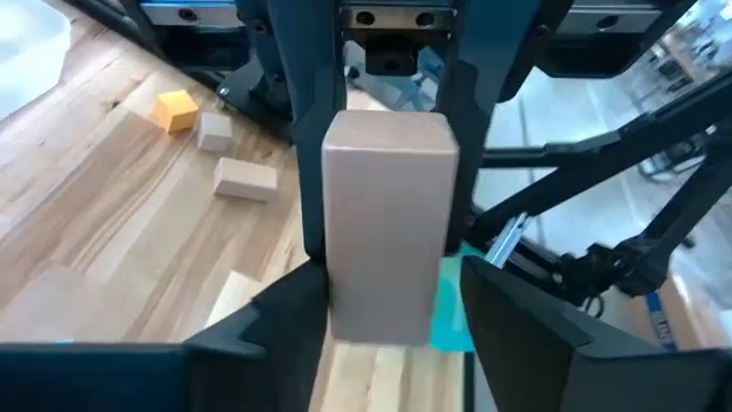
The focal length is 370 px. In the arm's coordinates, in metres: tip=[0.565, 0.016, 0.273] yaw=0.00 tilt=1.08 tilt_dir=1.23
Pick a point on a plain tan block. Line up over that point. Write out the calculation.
Plain tan block: at (390, 149)
Spot straight below the gripper: (402, 274)
Offset right in the image ≈ -0.026 m
Offset up in the image ≈ 0.009 m
Image right, in the arm's axes = (cos(yaw), sin(yaw)) = (cos(0.00), sin(0.00)) = (1.000, 0.000)
Image up, in the arm's axes = (-sin(yaw), cos(yaw)) = (0.000, 1.000)
Move = offset right × image right + offset up × image up = -0.026 × (1.000, 0.000) + 0.009 × (0.000, 1.000) = (-0.026, 0.009) m
Target = tip + move = (0.565, 0.016) + (-0.026, 0.009) = (0.539, 0.025) m
Distance to move = √((-0.026)² + 0.009²) = 0.028 m
Lined up to begin with (within 0.02 m)? 0.028 ≥ 0.02, so no
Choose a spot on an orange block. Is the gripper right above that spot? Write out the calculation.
Orange block: at (176, 108)
Spot straight below the gripper: (402, 274)
Offset right in the image ≈ -0.103 m
Offset up in the image ≈ 0.272 m
Image right, in the arm's axes = (cos(yaw), sin(yaw)) = (cos(0.00), sin(0.00)) = (1.000, 0.000)
Image up, in the arm's axes = (-sin(yaw), cos(yaw)) = (0.000, 1.000)
Move = offset right × image right + offset up × image up = -0.103 × (1.000, 0.000) + 0.272 × (0.000, 1.000) = (-0.103, 0.272) m
Target = tip + move = (0.565, 0.016) + (-0.103, 0.272) = (0.462, 0.288) m
Distance to move = √((-0.103)² + 0.272²) = 0.291 m
Lined up (within 0.02 m)? 0.291 ≥ 0.02, so no
